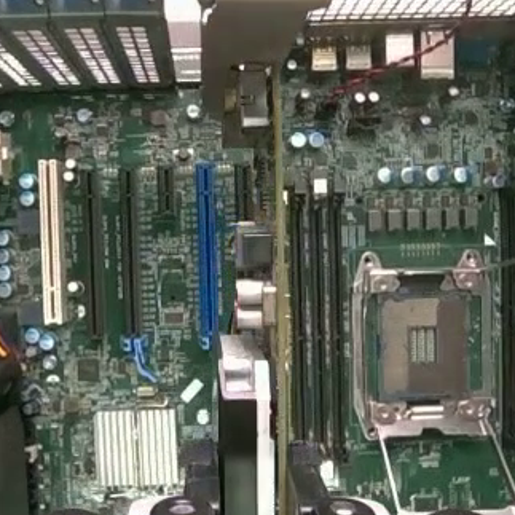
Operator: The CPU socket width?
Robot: That'd be about 7.6 cm.
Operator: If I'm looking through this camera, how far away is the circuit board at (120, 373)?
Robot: I'd say 34.2 cm.
